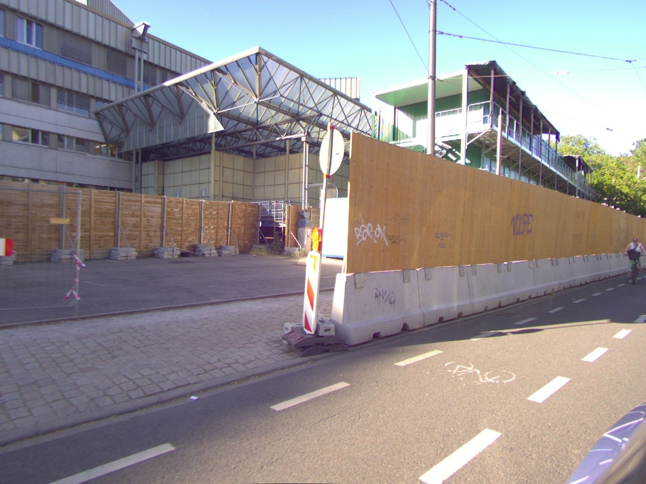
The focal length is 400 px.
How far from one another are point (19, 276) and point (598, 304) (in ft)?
46.3

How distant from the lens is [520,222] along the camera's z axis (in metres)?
10.7

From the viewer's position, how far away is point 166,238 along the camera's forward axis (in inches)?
661

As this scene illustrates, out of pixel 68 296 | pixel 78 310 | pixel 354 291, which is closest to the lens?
pixel 354 291

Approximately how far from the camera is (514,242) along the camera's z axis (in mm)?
10504

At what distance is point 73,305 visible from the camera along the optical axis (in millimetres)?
6708

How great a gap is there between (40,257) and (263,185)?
15390mm

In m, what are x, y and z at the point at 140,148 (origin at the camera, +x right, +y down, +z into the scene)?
(-13.49, -6.69, 28.67)

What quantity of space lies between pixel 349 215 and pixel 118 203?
12.3 m

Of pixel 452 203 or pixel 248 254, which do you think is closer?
pixel 452 203

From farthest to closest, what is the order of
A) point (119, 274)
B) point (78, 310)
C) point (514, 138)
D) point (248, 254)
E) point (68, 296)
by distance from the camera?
1. point (514, 138)
2. point (248, 254)
3. point (119, 274)
4. point (68, 296)
5. point (78, 310)

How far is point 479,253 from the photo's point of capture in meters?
9.08

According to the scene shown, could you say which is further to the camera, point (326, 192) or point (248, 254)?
point (248, 254)

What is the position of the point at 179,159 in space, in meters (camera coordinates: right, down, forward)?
(-9.91, -5.53, 27.06)

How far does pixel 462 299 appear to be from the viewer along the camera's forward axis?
27.5 feet

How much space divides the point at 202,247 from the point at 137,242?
9.52 feet

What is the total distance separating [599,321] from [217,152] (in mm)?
21241

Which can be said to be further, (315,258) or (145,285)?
(145,285)

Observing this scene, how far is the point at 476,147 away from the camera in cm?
1871

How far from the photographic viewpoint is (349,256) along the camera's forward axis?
19.4 ft

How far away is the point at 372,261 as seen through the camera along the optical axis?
632 centimetres

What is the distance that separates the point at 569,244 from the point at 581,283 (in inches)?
63.5

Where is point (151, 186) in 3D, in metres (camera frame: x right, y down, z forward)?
(-12.39, -3.86, 28.11)
